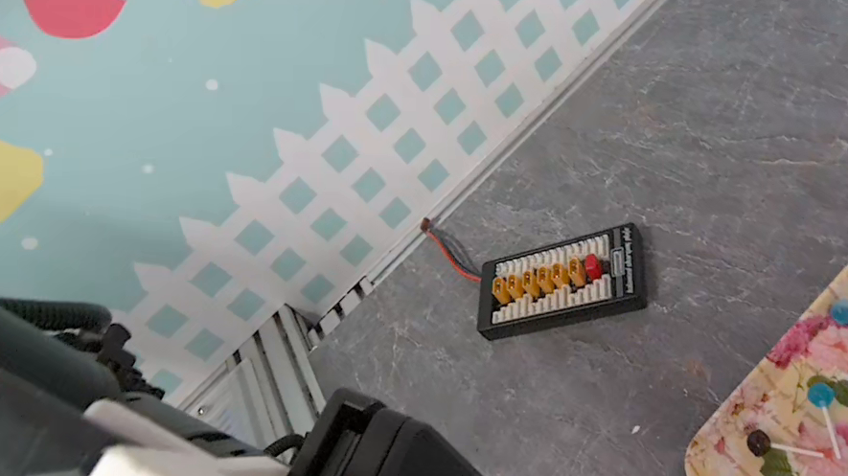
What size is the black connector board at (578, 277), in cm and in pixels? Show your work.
Actual size ≈ 14.4 cm
Opposite edges: (479, 299), (644, 263)
Size in the image = √((644 - 479)² + (299 - 263)²) = 169 px
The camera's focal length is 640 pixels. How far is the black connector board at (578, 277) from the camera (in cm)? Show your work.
Depth = focal length · actual size / size in the image = 640 · 14.4 / 169 = 54.5 cm
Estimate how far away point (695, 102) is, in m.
0.588
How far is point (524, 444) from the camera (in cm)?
48.9
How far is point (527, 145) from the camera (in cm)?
66.7
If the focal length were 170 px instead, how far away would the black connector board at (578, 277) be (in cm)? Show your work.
Depth = focal length · actual size / size in the image = 170 · 14.4 / 169 = 14.5 cm
